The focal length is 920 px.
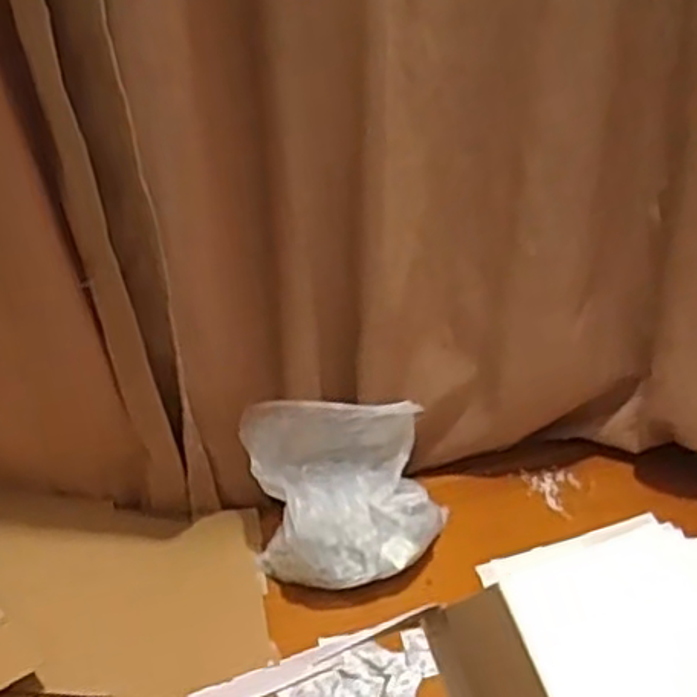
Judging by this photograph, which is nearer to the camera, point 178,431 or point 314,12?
point 314,12

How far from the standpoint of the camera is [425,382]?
41.29 inches

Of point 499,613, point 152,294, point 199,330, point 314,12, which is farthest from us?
point 199,330

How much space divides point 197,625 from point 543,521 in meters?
0.41

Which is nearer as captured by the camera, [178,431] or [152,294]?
[152,294]

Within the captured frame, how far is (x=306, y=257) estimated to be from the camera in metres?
0.90

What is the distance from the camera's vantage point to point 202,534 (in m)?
1.05

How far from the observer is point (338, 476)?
1.01 metres

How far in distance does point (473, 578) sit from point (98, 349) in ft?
1.54

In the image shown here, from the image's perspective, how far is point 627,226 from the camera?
38.06 inches

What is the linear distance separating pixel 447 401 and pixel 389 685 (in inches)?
12.94

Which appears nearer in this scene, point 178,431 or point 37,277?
point 37,277

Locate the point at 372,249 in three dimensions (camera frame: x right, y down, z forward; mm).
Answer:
(22, -95, 921)

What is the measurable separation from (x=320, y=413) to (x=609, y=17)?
18.17 inches

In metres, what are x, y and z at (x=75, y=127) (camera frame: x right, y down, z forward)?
(-0.214, -0.172, 0.726)

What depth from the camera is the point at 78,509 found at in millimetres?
1029

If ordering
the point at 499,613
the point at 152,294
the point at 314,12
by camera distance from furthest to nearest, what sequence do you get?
the point at 152,294, the point at 314,12, the point at 499,613

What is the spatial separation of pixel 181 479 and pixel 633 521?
0.51m

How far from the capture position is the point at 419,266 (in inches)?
37.54

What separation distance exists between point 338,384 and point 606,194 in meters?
0.33

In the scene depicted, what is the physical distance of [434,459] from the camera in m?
1.11

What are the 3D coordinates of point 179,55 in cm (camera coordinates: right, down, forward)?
(-13.7, -23.4, 75.9)

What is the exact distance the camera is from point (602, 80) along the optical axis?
84.0cm
